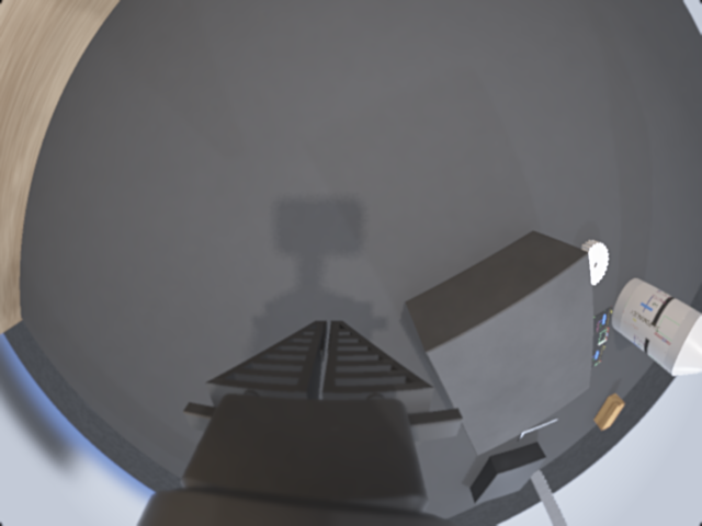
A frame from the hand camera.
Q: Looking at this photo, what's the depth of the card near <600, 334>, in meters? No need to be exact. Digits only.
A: 0.21
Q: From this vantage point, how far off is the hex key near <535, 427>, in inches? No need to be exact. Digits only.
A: 10
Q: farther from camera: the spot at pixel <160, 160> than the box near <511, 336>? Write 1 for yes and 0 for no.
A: 1
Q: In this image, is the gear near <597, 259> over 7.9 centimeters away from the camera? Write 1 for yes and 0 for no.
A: 1
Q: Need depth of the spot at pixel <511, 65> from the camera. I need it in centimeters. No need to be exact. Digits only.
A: 14
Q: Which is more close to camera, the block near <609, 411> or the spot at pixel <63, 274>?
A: spot at pixel <63, 274>
